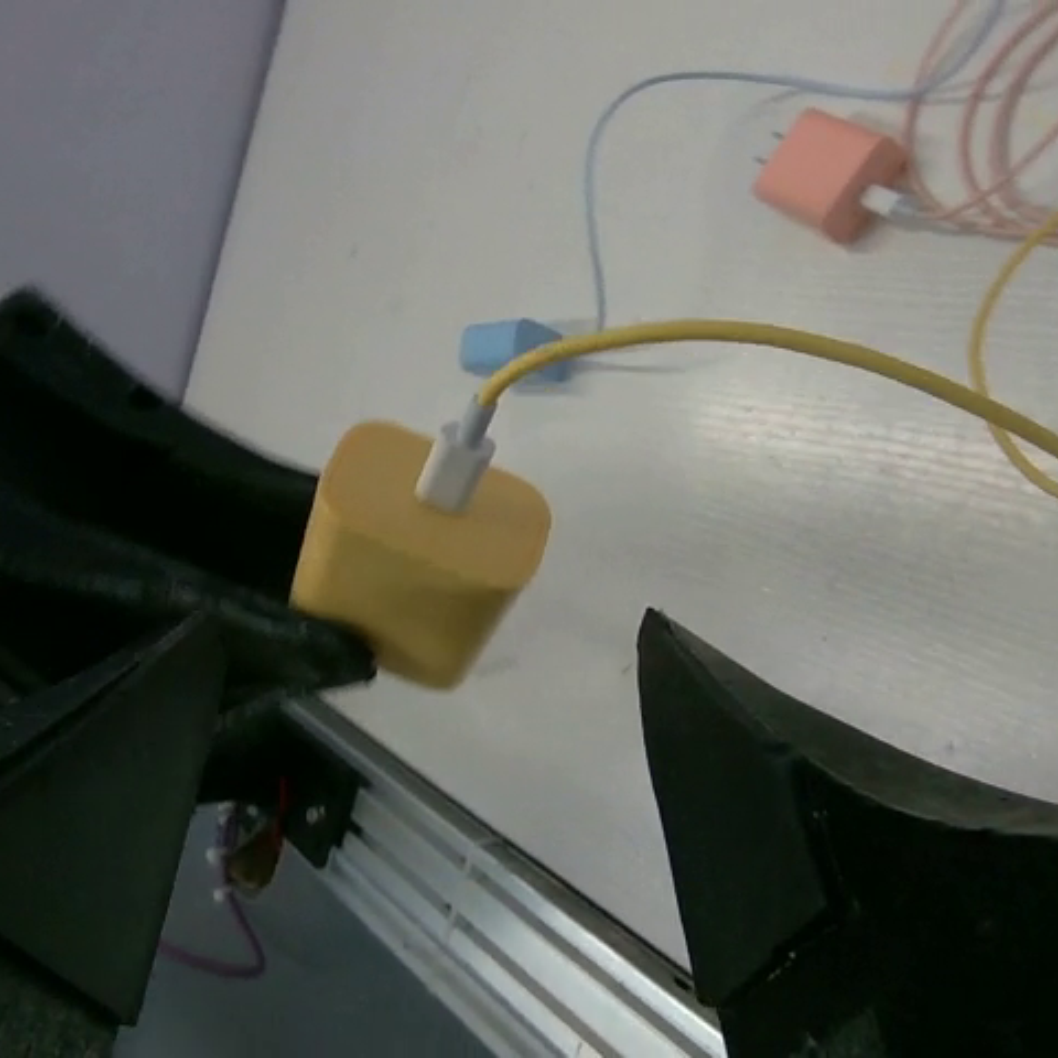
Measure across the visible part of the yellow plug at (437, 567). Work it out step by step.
Real size ~ 3.9 cm
Endpoints: (312, 511), (511, 600)
Size in pixels = sqrt((511 - 312)**2 + (600 - 511)**2) = 218 px
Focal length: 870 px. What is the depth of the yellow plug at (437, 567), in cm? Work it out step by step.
Depth = focal length * real size / size in pixels = 870 * 3.9 / 218 = 15.6 cm
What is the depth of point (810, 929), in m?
0.074
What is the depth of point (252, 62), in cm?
79.9
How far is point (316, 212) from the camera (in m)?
0.700
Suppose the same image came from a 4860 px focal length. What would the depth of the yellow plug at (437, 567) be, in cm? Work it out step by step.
Depth = focal length * real size / size in pixels = 4860 * 3.9 / 218 = 86.9 cm
